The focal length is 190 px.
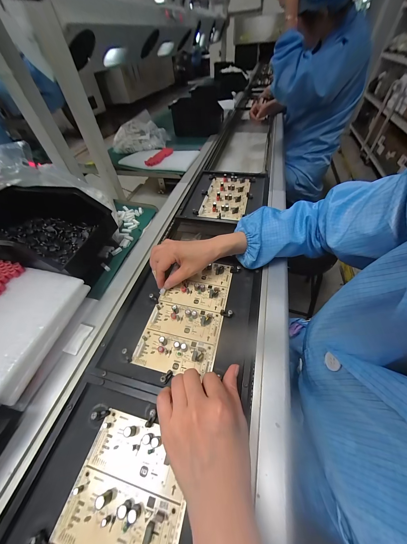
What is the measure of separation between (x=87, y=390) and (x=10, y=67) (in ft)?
1.99

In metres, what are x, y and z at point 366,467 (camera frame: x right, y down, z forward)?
(0.136, 0.163, 0.159)

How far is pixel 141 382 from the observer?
0.27 metres

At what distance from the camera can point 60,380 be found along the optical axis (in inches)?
10.83

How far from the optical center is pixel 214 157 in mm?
938

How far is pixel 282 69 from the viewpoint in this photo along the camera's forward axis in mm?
745

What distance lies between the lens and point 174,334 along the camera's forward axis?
0.32 m

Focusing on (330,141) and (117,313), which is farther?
(330,141)

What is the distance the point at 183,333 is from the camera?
1.055 ft

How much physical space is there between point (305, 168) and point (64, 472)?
1.30m

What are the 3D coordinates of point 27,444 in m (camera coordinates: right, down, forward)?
(-0.215, 0.210, 0.233)

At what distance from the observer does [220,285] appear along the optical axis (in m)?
0.38

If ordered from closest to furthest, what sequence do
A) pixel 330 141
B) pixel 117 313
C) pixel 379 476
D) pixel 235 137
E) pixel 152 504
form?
pixel 379 476
pixel 152 504
pixel 117 313
pixel 330 141
pixel 235 137

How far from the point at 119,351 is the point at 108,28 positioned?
1130mm

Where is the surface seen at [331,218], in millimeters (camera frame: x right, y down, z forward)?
(201, -85, 301)

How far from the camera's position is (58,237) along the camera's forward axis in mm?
411

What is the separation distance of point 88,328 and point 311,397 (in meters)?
0.35

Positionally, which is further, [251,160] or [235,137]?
[235,137]

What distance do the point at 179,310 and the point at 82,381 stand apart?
0.17 metres

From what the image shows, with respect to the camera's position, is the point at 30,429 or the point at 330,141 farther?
the point at 330,141

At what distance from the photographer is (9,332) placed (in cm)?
26.0

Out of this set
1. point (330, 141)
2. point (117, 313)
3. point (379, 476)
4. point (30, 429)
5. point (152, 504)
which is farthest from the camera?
point (330, 141)

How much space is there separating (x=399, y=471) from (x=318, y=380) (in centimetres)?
9.4
